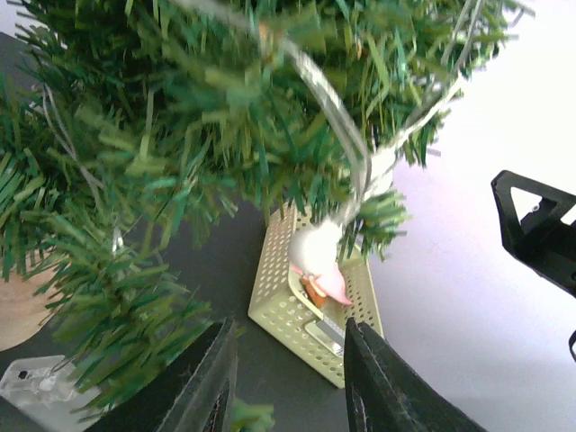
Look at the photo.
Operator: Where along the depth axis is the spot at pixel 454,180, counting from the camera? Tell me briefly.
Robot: The distance from the camera to the spot at pixel 454,180 is 78.2 centimetres.
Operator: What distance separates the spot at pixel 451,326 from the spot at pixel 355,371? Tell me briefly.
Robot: The distance from the spot at pixel 451,326 to the spot at pixel 355,371 is 78.2 centimetres.
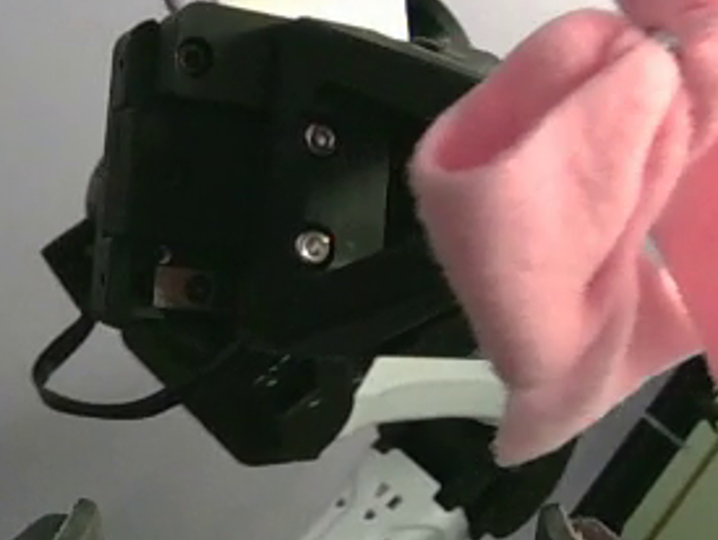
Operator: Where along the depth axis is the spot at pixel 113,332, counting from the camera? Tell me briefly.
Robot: The distance from the camera to the spot at pixel 113,332 is 80.6 centimetres.
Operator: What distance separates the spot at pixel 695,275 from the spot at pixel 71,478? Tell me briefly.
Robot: The distance from the spot at pixel 695,275 to the spot at pixel 71,478 is 74.2 centimetres.
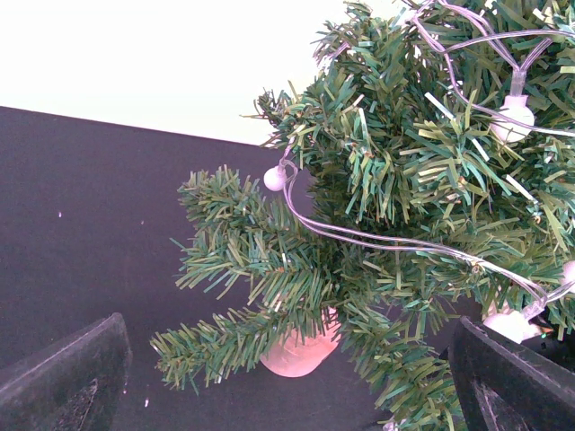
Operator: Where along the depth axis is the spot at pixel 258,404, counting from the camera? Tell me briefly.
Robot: The distance from the camera to the spot at pixel 258,404 is 32.8 centimetres.
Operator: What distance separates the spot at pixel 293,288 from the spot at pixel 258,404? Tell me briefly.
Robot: The distance from the spot at pixel 293,288 to the spot at pixel 258,404 is 16.8 centimetres.
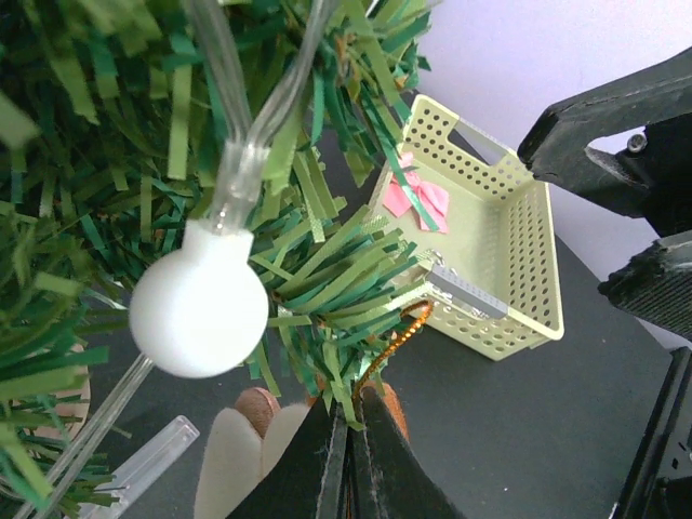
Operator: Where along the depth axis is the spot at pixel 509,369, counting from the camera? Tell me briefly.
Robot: The distance from the camera to the spot at pixel 509,369 is 45.1 centimetres.
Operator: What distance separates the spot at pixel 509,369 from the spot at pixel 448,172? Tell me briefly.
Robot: The distance from the spot at pixel 509,369 to the spot at pixel 448,172 is 29.1 centimetres.
